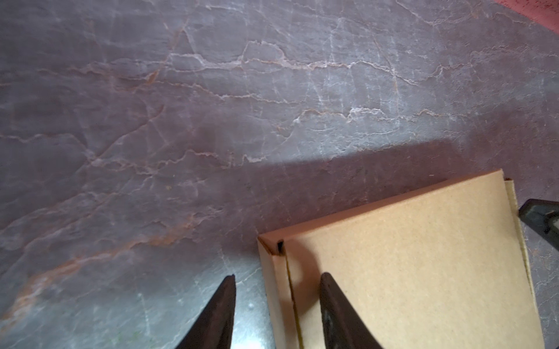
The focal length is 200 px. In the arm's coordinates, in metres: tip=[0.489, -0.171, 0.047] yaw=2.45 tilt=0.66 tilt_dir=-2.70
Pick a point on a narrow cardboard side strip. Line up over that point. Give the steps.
Narrow cardboard side strip: pixel (274, 263)
Where the gripper would land: (275, 286)
Offset right in the picture ~ 0.000 m
Offset up in the picture ~ 0.010 m
Picture right, in the arm's axes = (cos(yaw), sin(yaw)) = (cos(2.45), sin(2.45)) = (-0.770, 0.638)
Picture up, in the arm's axes = (-sin(yaw), cos(yaw)) = (-0.638, -0.770)
Move = offset right * picture right + offset up * picture up = 0.000 * (-0.770, 0.638) + 0.010 * (-0.638, -0.770) = (-0.006, -0.008) m
Goal = tip + move = (0.489, -0.171) + (-0.006, -0.008) = (0.483, -0.179) m
Distance to move = sqrt((-0.006)**2 + (-0.008)**2) = 0.010 m
Lined up before the move (within 0.02 m)? 0.010 < 0.02, so yes
